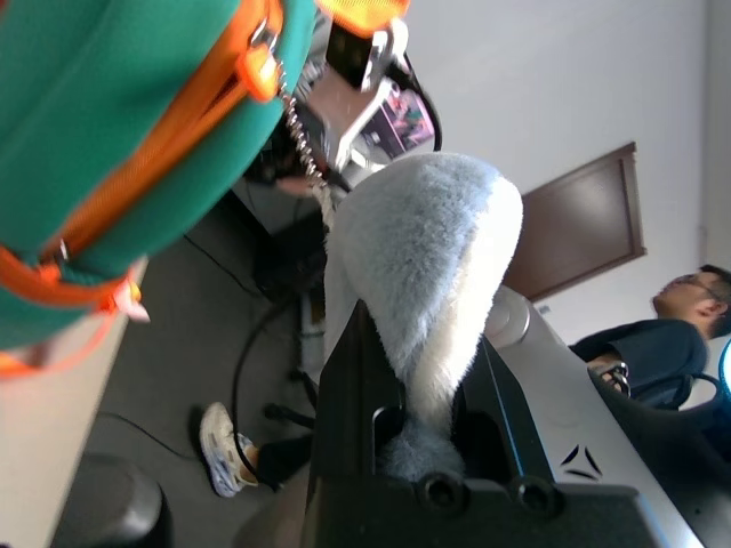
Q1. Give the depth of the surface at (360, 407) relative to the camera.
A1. 0.083 metres or so.

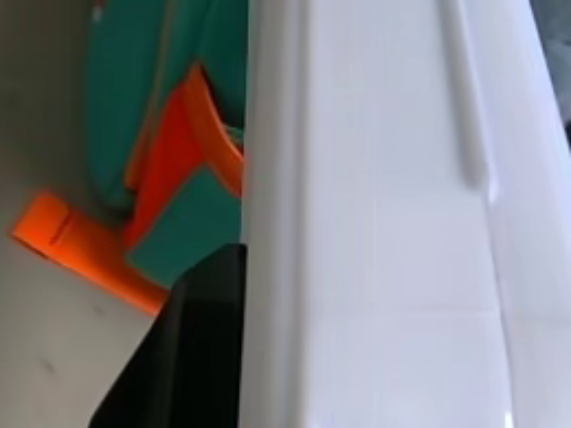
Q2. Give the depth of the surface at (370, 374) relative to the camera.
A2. 0.073 metres or so.

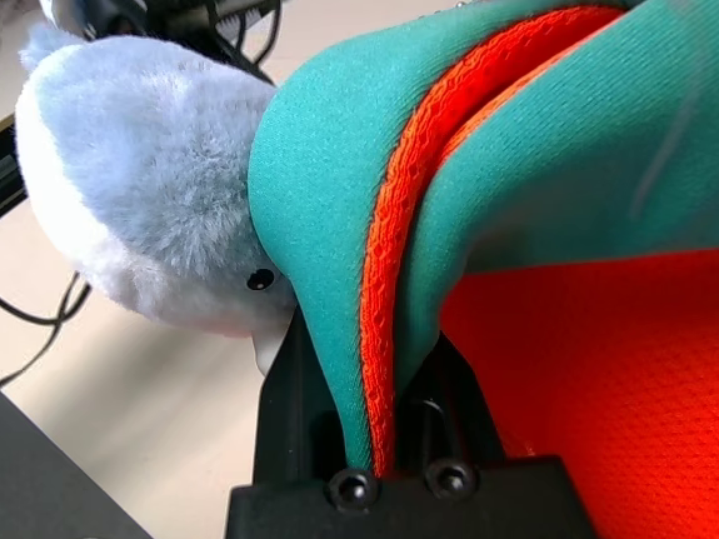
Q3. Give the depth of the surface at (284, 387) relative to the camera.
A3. 0.090 metres or so.

